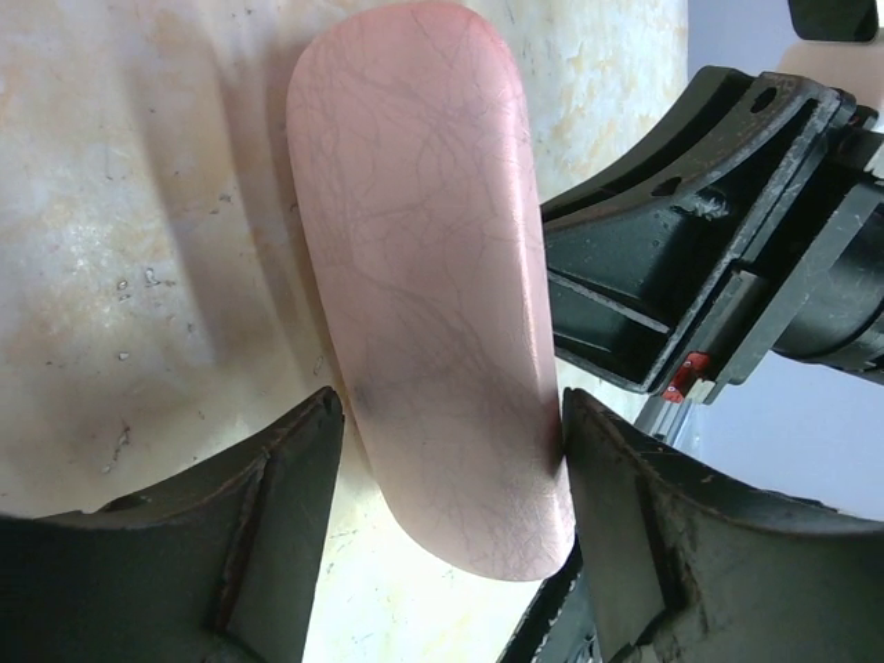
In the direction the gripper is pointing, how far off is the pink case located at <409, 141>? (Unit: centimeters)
2.0 cm

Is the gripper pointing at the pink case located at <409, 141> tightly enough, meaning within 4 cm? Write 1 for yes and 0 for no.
0

